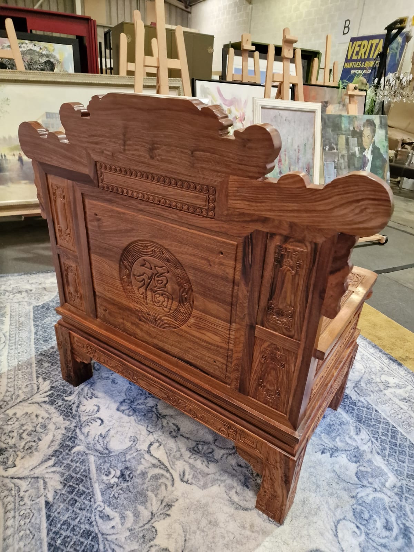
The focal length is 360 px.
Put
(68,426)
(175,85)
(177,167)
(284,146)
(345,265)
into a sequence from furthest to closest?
1. (175,85)
2. (284,146)
3. (68,426)
4. (177,167)
5. (345,265)

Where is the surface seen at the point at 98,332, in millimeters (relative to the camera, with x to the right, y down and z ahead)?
(-392, 203, 1297)

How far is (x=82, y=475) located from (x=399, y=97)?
5631 millimetres

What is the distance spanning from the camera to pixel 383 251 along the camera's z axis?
129 inches

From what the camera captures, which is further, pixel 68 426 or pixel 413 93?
pixel 413 93

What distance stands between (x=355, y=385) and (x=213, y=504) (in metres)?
0.85

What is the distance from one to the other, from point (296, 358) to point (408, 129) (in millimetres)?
6363

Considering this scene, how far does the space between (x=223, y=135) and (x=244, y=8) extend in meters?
8.86

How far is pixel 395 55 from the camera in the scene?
198 inches

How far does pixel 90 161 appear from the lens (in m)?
1.04

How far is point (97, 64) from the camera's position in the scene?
3.81 m

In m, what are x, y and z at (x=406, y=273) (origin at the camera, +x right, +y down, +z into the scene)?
(1.60, -0.02, 2.87)

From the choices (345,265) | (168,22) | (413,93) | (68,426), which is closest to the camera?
(345,265)

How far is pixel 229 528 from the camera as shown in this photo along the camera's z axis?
103 cm

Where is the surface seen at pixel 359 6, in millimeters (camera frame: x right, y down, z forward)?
(2275, -4012, 5328)

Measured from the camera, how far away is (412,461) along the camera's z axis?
4.14 feet

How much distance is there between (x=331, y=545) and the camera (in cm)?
100

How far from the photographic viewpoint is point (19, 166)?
2703mm

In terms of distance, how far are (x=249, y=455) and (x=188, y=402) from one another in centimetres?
24

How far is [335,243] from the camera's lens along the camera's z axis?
2.36 ft

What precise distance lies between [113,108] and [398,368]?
167cm

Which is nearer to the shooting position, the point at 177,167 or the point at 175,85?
the point at 177,167
